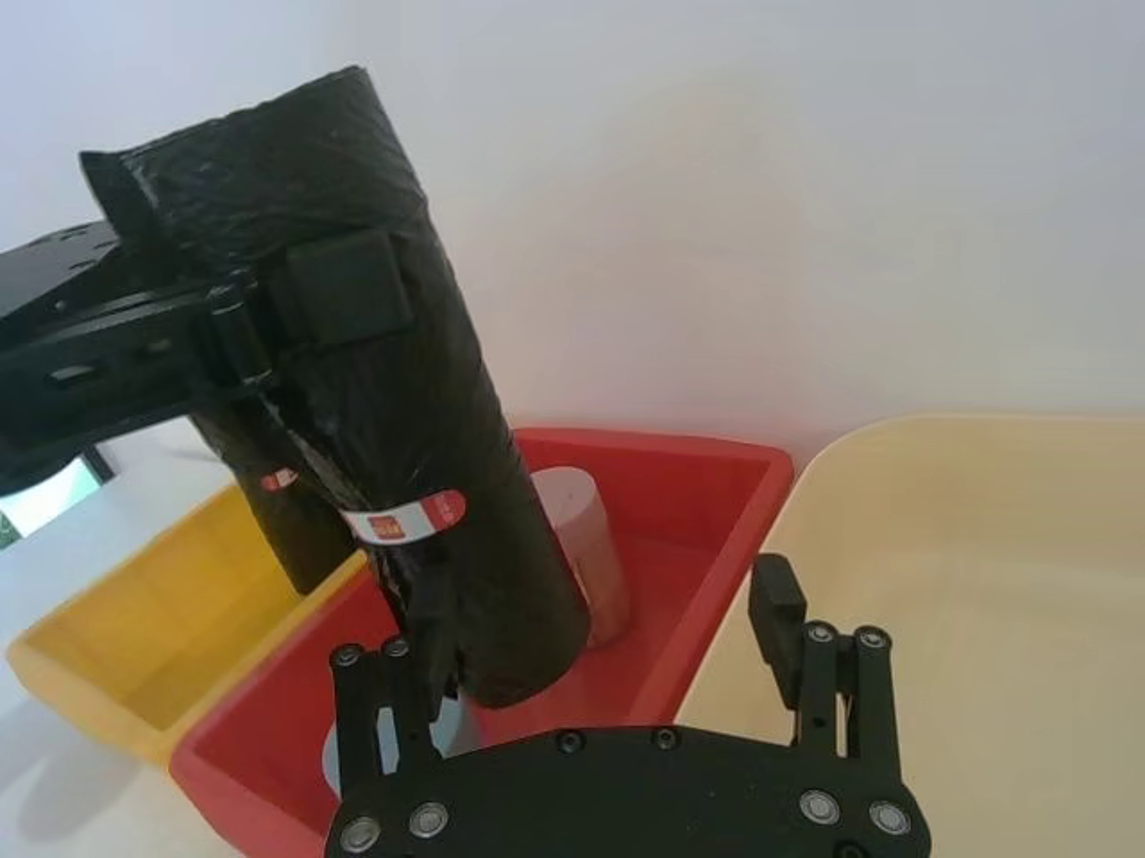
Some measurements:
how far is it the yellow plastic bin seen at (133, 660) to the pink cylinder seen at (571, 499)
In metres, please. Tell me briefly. Close to 0.30 m.
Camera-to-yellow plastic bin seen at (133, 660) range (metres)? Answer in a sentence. That's 0.42 m.
